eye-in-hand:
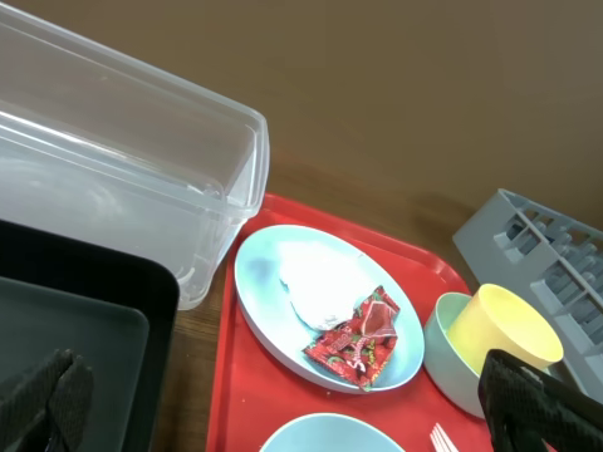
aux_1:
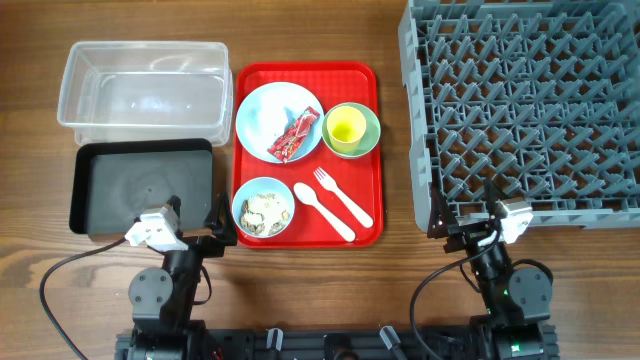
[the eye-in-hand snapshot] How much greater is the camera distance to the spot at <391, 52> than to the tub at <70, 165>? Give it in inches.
Roughly 12.9 inches
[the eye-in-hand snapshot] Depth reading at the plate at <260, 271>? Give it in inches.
Roughly 14.6 inches
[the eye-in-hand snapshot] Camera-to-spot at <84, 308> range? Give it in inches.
Roughly 10.4 inches
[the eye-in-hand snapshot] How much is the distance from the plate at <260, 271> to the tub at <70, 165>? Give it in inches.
Roughly 7.4 inches
